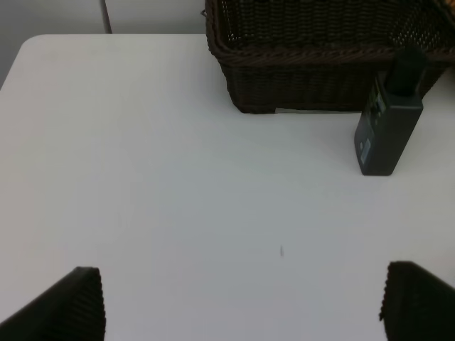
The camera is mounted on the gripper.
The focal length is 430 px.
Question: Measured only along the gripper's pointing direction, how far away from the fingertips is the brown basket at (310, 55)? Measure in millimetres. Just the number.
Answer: 366

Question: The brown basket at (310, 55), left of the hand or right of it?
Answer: right

